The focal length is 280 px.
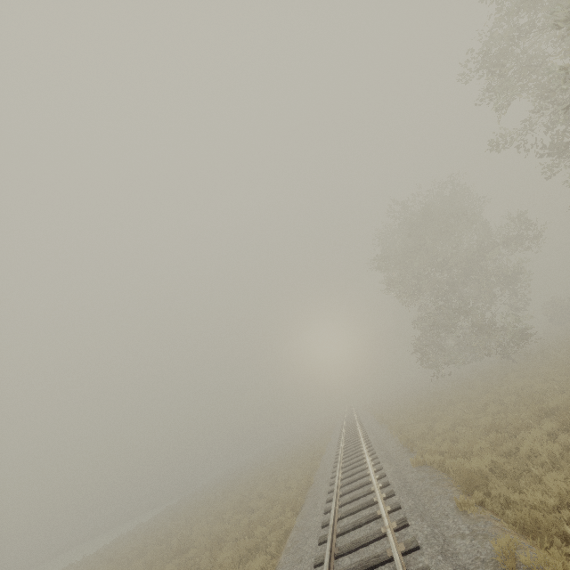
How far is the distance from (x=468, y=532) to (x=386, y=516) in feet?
7.25

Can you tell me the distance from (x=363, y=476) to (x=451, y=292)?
672 inches

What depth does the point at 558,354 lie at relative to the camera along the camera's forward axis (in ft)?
61.7

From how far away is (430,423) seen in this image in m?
17.5

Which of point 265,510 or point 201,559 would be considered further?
point 265,510

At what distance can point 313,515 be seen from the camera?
1073cm

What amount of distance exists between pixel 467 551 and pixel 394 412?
83.4 ft

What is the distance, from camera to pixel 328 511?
32.1ft

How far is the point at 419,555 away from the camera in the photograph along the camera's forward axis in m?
5.57

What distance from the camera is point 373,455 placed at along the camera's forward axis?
14.5 meters

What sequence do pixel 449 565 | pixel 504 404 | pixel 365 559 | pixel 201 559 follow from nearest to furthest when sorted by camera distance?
pixel 449 565, pixel 365 559, pixel 201 559, pixel 504 404

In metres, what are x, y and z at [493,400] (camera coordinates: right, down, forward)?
(11.64, 6.43, 15.88)

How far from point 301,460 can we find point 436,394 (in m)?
13.7

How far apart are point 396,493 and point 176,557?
40.7 ft

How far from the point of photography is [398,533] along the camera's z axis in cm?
662

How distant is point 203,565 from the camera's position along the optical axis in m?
11.5

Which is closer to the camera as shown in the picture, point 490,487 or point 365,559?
point 365,559

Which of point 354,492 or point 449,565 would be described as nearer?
point 449,565

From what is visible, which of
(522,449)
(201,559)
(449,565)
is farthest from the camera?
(201,559)

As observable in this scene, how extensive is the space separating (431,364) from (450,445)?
52.9ft

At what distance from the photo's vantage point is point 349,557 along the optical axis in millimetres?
6566
